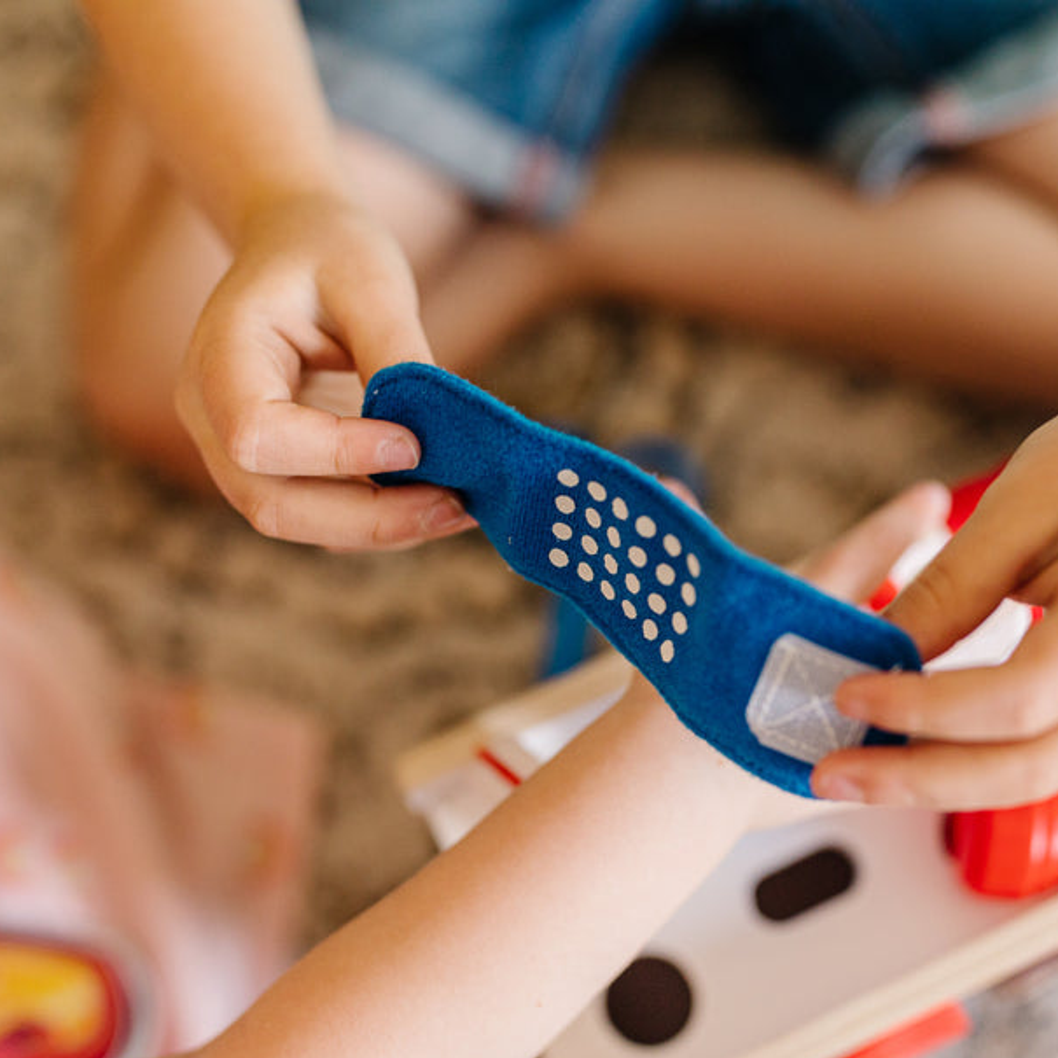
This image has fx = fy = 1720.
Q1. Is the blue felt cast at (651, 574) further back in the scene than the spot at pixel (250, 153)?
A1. No.

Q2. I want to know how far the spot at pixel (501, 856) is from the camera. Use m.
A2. 0.517 m.

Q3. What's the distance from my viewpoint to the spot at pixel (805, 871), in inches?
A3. 23.1 in.

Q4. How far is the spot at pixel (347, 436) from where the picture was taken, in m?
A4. 0.469 m.

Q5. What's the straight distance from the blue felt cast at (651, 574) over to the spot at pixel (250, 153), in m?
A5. 0.237 m.

